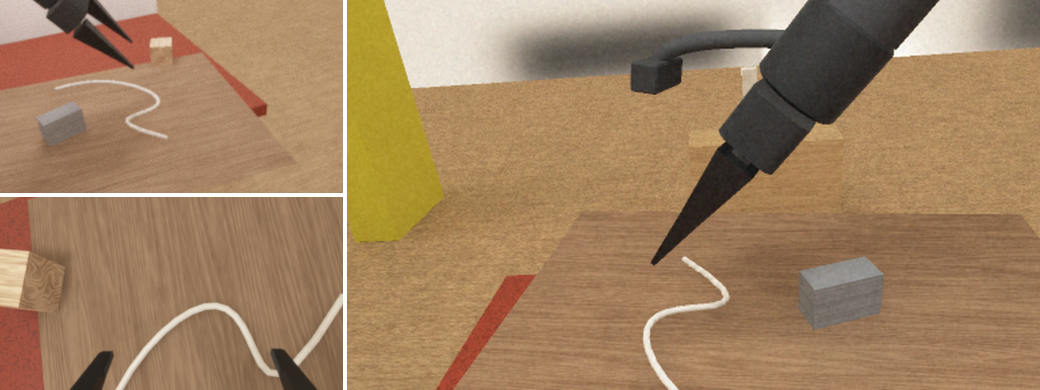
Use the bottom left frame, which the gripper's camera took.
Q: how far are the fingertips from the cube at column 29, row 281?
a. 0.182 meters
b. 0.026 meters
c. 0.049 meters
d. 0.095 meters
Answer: a.
